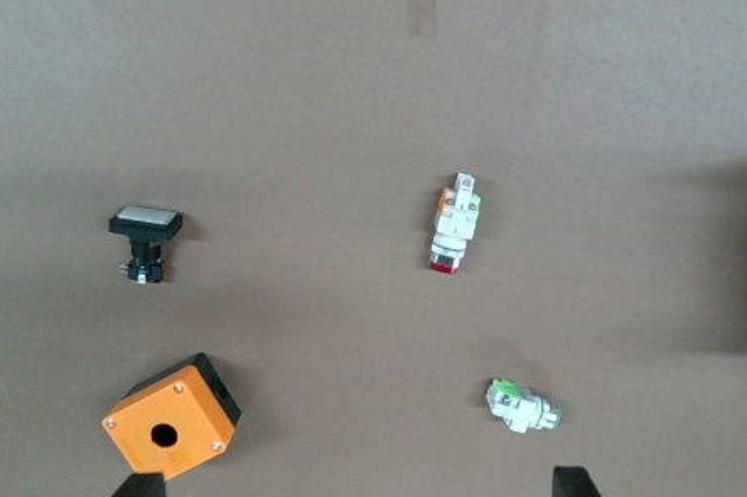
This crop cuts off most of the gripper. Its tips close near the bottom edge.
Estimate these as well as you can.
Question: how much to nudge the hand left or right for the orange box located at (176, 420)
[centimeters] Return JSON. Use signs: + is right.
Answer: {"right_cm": -17}

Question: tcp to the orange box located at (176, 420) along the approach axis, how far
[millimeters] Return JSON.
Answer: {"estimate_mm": 350}

